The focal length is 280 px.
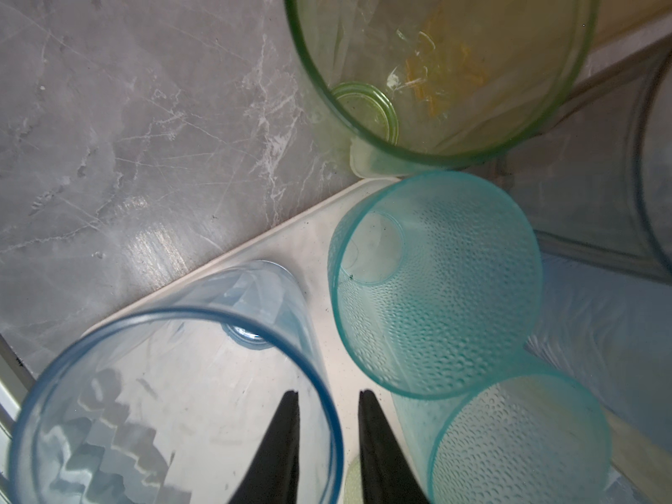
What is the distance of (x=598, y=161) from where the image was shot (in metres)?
0.09

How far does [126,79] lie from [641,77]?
0.851ft

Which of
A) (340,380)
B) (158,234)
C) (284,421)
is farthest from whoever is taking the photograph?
(340,380)

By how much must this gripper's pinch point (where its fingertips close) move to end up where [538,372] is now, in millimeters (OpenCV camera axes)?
(80, -4, 15)

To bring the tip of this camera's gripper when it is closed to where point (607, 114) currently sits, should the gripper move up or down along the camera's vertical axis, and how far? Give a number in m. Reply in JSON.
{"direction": "up", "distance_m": 0.088}

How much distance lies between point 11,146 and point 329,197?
0.21m

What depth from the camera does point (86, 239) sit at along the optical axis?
7.69 inches

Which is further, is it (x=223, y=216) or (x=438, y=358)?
(x=223, y=216)

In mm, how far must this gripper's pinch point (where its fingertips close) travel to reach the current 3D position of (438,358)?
55

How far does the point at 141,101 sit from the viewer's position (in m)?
0.19

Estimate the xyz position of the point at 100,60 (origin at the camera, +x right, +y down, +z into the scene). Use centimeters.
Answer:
(-15.6, -11.9, 18.2)

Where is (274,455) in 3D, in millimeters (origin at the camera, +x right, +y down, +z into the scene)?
(-15, 45, 69)

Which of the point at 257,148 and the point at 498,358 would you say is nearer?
the point at 498,358

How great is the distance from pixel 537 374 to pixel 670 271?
2.02 inches

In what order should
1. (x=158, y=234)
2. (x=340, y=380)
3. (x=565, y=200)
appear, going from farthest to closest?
(x=340, y=380)
(x=158, y=234)
(x=565, y=200)

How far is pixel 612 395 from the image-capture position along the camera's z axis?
0.418 ft

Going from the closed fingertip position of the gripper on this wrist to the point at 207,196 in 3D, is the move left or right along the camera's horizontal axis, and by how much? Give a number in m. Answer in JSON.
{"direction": "left", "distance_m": 0.090}

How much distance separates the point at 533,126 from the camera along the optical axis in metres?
0.08

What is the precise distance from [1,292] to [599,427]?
1.142ft

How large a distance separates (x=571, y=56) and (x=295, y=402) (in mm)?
119

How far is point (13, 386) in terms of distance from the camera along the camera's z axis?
204 millimetres

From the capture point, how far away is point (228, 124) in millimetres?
196

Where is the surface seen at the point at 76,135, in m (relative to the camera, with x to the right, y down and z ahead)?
(-0.175, -0.073, 0.186)

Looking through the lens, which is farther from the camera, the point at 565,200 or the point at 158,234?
the point at 158,234

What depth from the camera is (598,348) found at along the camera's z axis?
0.13 m

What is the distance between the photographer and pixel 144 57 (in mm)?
185

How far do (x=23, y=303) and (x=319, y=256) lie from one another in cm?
20.9
